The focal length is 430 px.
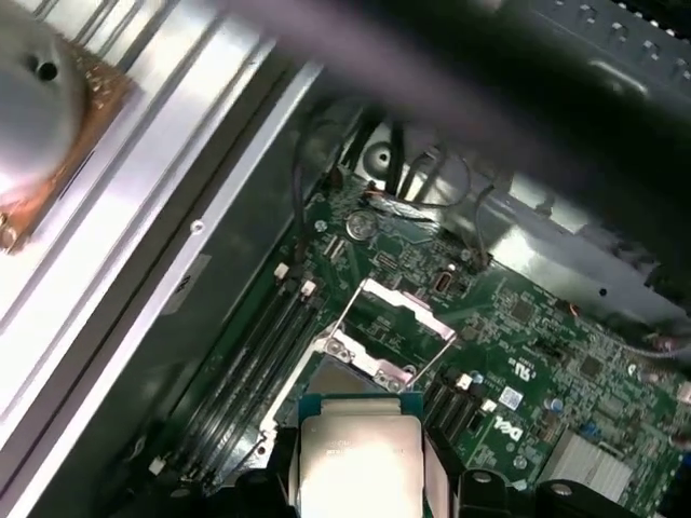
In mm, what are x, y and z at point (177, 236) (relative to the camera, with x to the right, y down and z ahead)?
(-56, -9, 141)

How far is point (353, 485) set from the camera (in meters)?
0.142

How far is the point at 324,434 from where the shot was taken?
14.3 cm

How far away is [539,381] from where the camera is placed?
283mm

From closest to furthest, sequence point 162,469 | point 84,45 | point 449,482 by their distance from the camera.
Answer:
point 449,482 < point 162,469 < point 84,45

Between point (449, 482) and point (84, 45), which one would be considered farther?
point (84, 45)

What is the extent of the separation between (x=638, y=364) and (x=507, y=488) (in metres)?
0.241

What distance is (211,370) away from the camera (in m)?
0.281

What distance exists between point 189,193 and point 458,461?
11.7 centimetres

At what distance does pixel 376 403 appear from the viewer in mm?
149

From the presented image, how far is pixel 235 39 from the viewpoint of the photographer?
1.076 ft

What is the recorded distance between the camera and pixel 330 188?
0.294 meters

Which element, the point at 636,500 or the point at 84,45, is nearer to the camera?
the point at 636,500

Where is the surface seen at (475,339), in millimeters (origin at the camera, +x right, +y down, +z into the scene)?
(87, 51, 286)

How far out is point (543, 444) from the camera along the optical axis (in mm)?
279

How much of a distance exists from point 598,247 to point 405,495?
0.816 ft

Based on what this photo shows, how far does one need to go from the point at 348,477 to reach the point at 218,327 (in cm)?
16.3

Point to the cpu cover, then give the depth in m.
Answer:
[395,323], 0.287 m
